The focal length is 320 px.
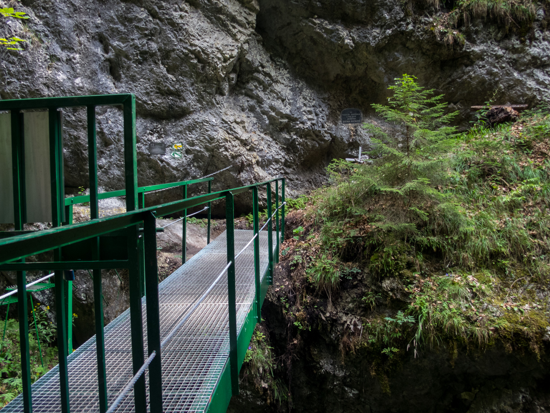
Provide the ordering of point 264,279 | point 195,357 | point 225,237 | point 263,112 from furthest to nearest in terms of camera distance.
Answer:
point 263,112 > point 225,237 > point 264,279 > point 195,357

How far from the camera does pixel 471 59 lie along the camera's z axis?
789cm

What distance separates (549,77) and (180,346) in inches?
396

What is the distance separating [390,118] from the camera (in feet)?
15.9

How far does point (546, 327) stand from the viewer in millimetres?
3853

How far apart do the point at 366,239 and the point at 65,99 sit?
4356mm

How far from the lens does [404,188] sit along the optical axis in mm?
4426

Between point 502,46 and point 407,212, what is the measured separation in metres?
6.06

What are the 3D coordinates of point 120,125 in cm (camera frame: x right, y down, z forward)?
(-328, -172, 679)

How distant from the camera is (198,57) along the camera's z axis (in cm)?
683

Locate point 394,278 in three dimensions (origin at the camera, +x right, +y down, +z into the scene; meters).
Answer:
(1.73, 1.05, 4.57)

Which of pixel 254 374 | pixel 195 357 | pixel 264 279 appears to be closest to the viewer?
pixel 195 357

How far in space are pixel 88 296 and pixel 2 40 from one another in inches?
173

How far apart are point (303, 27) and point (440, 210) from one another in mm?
5817

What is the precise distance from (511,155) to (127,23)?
7.99 metres

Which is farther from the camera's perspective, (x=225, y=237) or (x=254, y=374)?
(x=225, y=237)

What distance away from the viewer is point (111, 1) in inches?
257

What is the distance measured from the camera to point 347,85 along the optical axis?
29.0 ft

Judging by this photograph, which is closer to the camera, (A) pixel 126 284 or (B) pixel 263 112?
(A) pixel 126 284

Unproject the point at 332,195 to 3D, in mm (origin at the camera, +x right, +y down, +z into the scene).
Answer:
(1079, -213, 5904)

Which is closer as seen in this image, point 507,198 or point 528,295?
point 528,295

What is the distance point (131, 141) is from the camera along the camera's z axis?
1.81m

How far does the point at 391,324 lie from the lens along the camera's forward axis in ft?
13.9
